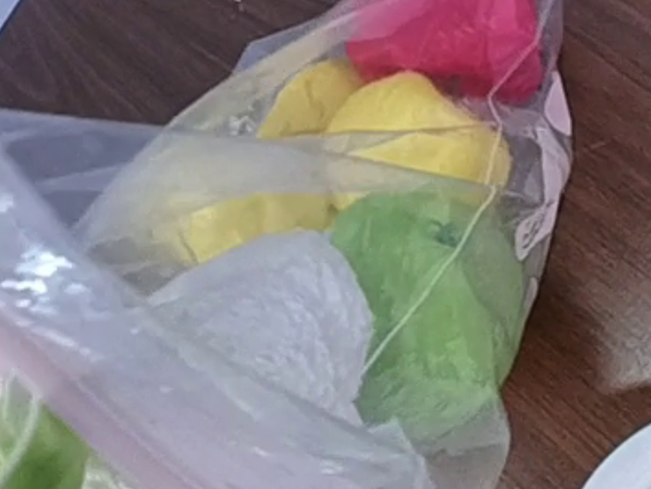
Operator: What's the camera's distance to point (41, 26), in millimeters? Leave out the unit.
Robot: 494
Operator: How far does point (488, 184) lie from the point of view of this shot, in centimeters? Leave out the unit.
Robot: 24.7
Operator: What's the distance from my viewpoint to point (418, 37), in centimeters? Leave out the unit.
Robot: 26.4
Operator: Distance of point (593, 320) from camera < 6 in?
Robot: No.
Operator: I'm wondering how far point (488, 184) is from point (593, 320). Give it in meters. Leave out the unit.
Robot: 0.074
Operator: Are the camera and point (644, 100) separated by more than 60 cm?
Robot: No.
